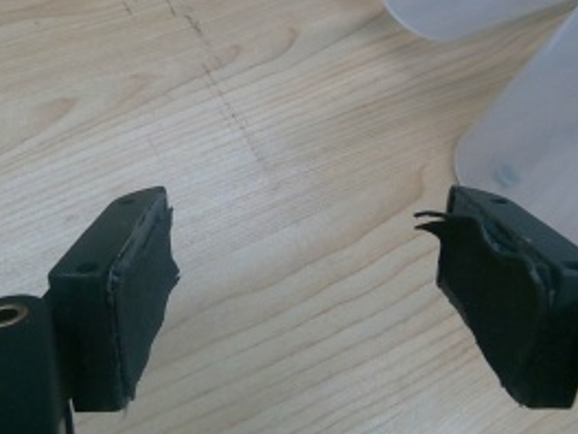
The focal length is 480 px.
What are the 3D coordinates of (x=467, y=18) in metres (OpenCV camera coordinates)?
(0.086, -0.096, 0.234)

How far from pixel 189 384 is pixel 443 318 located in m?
0.107

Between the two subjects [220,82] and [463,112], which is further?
[463,112]

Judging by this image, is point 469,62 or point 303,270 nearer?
point 303,270

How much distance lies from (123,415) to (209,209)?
85 mm

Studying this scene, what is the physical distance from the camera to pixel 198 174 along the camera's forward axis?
0.204 meters

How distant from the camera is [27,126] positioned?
0.649 ft

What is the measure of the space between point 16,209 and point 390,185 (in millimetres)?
160

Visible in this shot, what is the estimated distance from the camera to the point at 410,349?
0.192 meters

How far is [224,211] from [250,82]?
7.0 centimetres

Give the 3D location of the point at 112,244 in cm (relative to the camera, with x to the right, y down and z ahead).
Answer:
(-3.1, 0.5, 8.1)

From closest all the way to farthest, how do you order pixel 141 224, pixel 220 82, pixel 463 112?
pixel 141 224 < pixel 220 82 < pixel 463 112

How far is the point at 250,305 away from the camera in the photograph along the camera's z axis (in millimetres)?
186

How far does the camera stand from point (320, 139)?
0.224 m

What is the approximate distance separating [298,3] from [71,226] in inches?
6.54

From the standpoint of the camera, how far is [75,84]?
21.0 cm

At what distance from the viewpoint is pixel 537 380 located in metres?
0.081

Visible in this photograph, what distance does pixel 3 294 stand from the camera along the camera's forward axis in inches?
6.67

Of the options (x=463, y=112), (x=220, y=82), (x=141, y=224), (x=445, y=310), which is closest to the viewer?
(x=141, y=224)

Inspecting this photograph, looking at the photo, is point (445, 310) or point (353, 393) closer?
point (353, 393)

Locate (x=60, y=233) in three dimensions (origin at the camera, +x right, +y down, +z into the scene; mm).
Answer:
(-90, 6, 182)

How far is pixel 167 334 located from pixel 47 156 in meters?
0.090

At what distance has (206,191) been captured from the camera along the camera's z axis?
0.202 m
